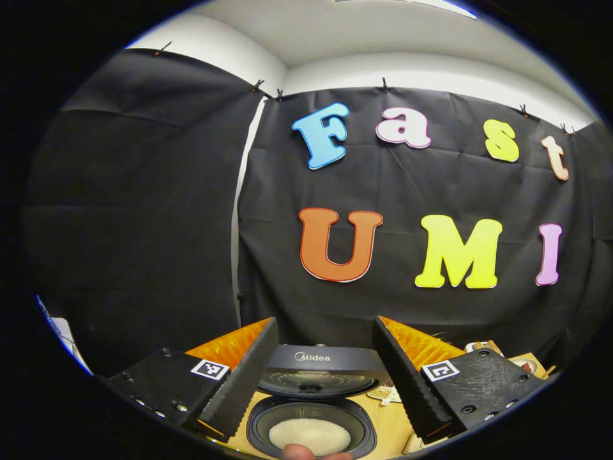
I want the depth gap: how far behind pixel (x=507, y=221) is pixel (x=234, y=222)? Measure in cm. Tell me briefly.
Relative to the camera, pixel (x=234, y=222) is deeper than pixel (x=507, y=221) by 40.7 cm.
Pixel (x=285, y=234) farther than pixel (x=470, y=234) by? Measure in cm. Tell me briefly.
Seen from the camera, pixel (x=285, y=234) lies further off than pixel (x=470, y=234) by about 28.1 cm.
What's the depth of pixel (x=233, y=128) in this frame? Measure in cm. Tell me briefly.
Pixel (x=233, y=128) is at a depth of 76.3 cm.
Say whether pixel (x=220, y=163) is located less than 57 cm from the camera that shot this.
no
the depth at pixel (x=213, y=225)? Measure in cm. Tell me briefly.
In camera coordinates, pixel (x=213, y=225) has a depth of 75.8 cm.
